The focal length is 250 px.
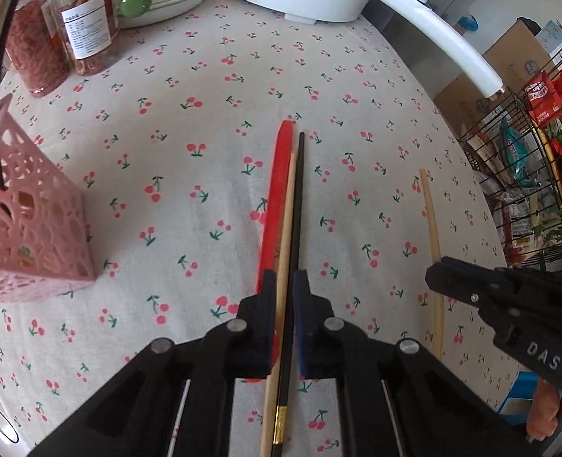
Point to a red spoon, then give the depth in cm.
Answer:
(275, 188), 16.6 cm

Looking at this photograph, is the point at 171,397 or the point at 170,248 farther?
the point at 170,248

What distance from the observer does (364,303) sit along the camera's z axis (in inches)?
6.36

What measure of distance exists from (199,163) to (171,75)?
0.098 metres

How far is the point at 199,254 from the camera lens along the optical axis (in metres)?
0.144

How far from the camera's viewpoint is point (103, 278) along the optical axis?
0.123m

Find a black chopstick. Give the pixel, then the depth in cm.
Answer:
(295, 244), 15.9 cm

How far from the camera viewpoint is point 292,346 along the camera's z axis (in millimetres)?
142

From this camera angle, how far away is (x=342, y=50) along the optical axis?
23.4 cm

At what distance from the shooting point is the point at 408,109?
0.235 m

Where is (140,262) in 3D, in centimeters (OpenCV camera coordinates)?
(-8.7, 2.2, 13.3)

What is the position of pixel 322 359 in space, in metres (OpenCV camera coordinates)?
(0.013, 0.041, 0.069)

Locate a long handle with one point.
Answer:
(442, 32)

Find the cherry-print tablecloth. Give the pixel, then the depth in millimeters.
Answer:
[199,97], 170 millimeters

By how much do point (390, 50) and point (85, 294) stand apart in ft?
1.469

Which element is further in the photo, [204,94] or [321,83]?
[321,83]

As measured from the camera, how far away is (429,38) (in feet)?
0.622

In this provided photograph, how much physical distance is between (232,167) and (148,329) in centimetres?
12.0

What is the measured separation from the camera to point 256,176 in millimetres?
167

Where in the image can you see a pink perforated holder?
(28, 220)

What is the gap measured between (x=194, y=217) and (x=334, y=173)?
0.354 ft

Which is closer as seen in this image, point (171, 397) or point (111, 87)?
point (171, 397)
